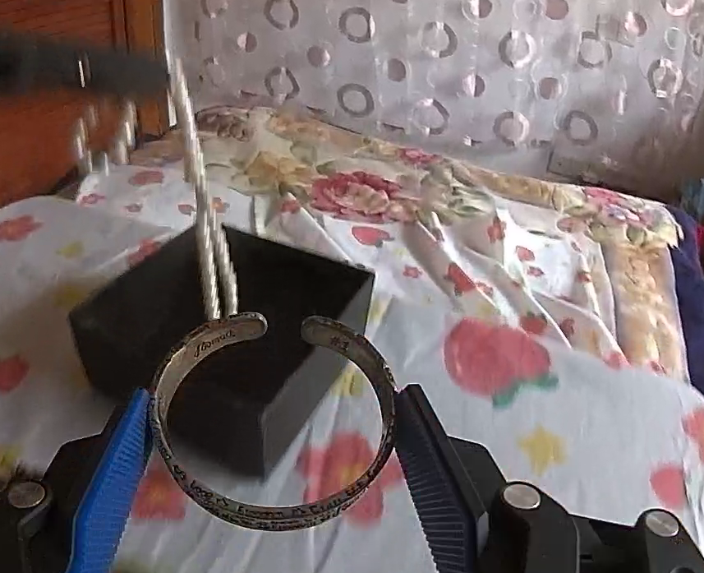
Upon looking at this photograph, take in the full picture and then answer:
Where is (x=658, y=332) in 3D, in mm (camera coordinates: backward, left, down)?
(-802, -566, 86)

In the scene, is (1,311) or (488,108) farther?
(488,108)

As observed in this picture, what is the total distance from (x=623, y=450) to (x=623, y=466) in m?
0.013

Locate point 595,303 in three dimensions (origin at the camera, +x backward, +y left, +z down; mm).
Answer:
(-827, -435, 33)

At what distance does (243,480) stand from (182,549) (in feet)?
0.162

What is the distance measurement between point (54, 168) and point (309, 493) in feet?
3.607

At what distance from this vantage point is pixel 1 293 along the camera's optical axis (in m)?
0.329

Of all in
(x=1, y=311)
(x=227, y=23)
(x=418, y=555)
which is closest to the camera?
(x=418, y=555)

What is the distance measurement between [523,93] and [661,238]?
100.9 centimetres

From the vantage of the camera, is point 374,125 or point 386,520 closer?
point 386,520

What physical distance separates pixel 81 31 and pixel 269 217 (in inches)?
26.18

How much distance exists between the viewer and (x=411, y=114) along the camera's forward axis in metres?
1.989

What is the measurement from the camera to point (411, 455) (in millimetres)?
106

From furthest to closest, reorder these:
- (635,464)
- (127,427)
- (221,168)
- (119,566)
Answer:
(221,168), (635,464), (119,566), (127,427)

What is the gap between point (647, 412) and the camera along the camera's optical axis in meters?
0.298

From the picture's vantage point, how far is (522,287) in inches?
34.12

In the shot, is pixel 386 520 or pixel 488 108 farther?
pixel 488 108

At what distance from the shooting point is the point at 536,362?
1.086 feet

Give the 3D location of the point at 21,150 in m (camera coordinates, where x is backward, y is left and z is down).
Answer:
(-0.902, 0.710, -0.297)

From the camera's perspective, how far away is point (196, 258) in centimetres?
33.5

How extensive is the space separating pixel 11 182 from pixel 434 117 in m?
1.587

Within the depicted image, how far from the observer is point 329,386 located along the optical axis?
29.3 centimetres

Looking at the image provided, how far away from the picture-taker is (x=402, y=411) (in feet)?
0.371
